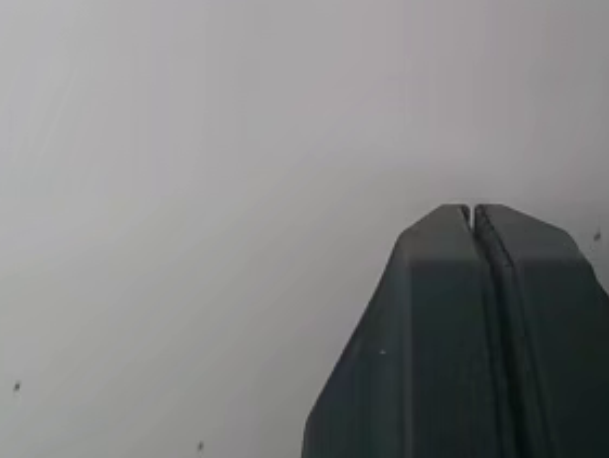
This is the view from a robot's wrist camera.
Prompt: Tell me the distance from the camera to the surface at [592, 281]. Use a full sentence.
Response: Measured from the camera, the surface at [592, 281] is 71 mm away.

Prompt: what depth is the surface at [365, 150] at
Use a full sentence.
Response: The range from the camera to the surface at [365, 150] is 104 mm.

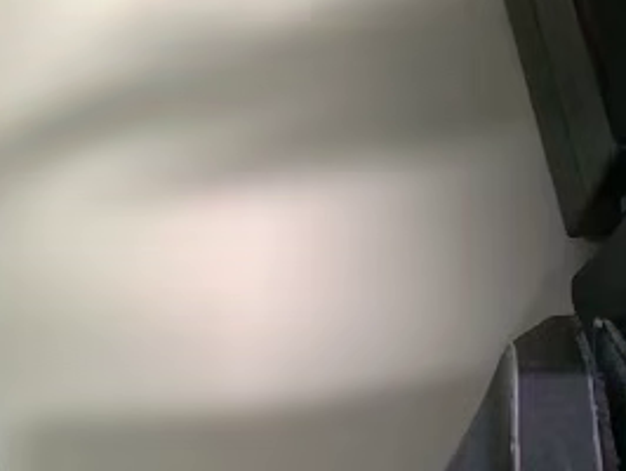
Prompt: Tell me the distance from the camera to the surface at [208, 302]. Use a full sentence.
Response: Measured from the camera, the surface at [208, 302] is 113 mm away.

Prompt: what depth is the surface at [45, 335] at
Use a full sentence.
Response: The range from the camera to the surface at [45, 335] is 113 mm.

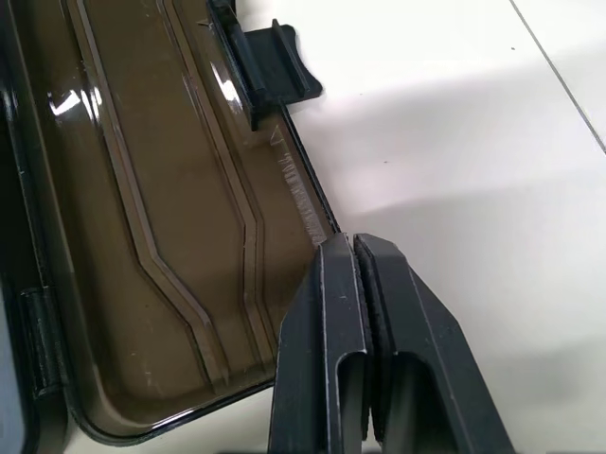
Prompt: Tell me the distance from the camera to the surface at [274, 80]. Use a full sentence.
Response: Measured from the camera, the surface at [274, 80] is 136 mm away.

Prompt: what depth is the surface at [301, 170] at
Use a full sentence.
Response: The range from the camera to the surface at [301, 170] is 118 mm.

